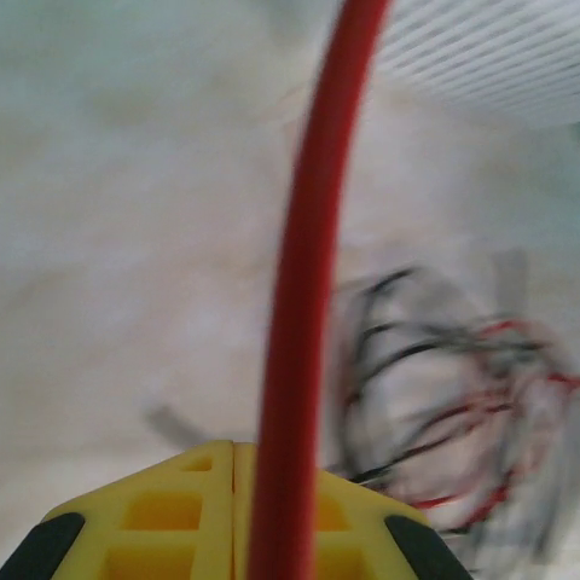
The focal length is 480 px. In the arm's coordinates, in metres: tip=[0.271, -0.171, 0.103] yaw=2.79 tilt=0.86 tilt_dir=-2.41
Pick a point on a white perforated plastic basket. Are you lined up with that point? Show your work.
White perforated plastic basket: at (540, 63)
Going straight down, the gripper lands at: (118, 449)
Offset right in the image ≈ 0.159 m
Offset up in the image ≈ 0.168 m
Image right, in the arm's axes = (cos(yaw), sin(yaw)) = (cos(2.79), sin(2.79)) = (-0.939, 0.344)
Image up, in the arm's axes = (-sin(yaw), cos(yaw)) = (-0.344, -0.939)
Move = offset right * image right + offset up * image up = 0.159 * (-0.939, 0.344) + 0.168 * (-0.344, -0.939) = (-0.207, -0.103) m
New position = tip + move = (0.271, -0.171) + (-0.207, -0.103) = (0.064, -0.274) m
Distance to move = sqrt((-0.207)^2 + (-0.103)^2) = 0.231 m
Lined up (within 0.02 m)? 0.231 >= 0.02, so no
